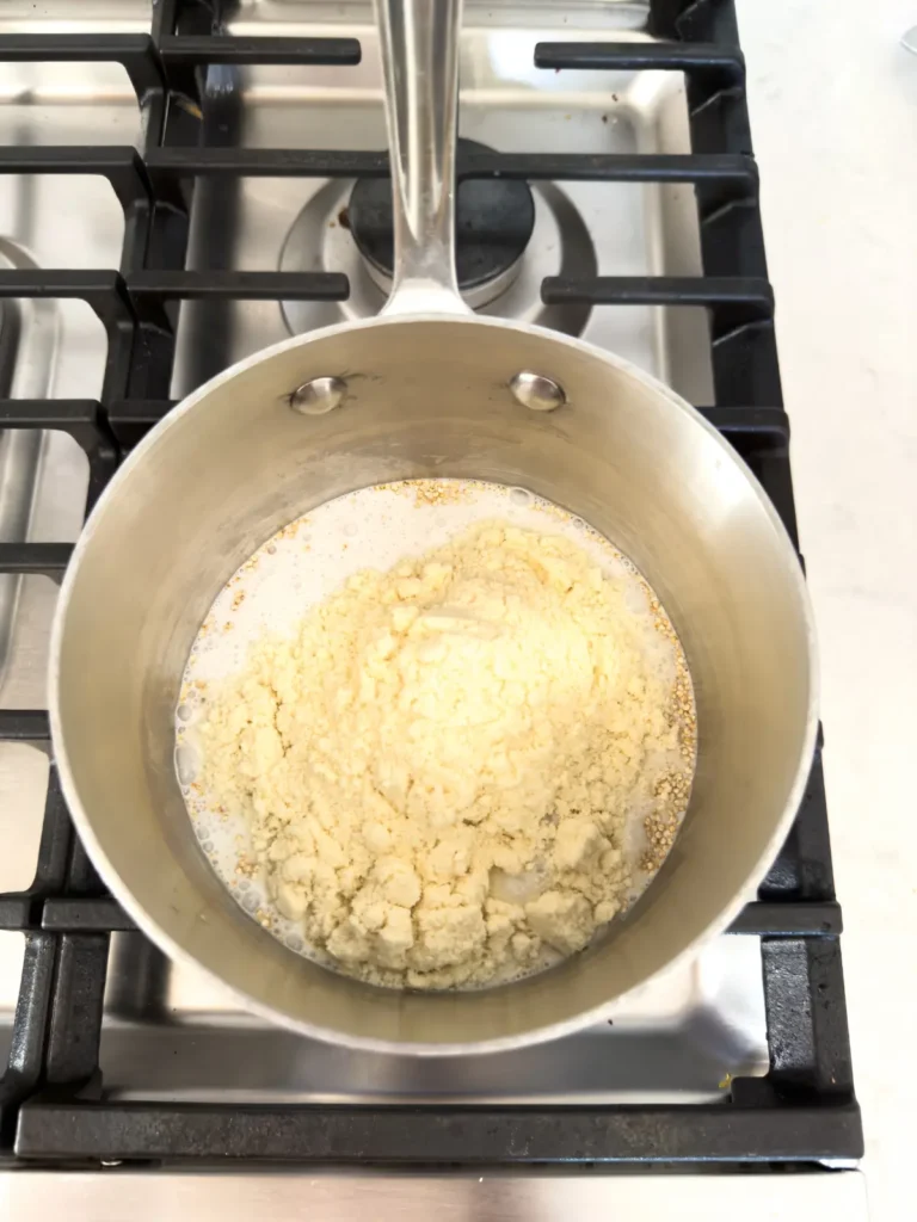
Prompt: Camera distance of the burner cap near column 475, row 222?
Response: 42.0 cm

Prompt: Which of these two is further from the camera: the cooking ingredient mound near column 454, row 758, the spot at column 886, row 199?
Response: the spot at column 886, row 199

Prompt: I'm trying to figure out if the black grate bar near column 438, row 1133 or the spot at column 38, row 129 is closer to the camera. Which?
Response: the black grate bar near column 438, row 1133

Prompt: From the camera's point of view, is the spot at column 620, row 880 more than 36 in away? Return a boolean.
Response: false

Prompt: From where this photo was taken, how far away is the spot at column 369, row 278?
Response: 43.2 cm

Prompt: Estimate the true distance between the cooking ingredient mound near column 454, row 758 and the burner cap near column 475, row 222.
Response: 17.5 cm

